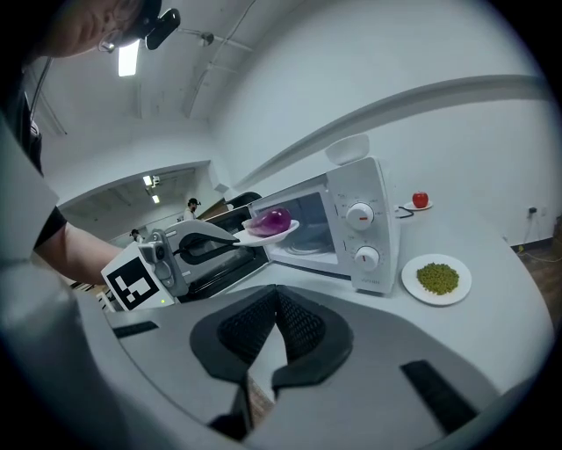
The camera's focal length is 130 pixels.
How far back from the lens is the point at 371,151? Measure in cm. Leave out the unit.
94.5
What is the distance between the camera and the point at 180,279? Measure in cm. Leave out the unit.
16.3
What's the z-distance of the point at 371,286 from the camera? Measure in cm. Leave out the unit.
21.2
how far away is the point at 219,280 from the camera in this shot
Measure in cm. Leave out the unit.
41.0
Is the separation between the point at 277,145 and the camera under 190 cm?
Yes
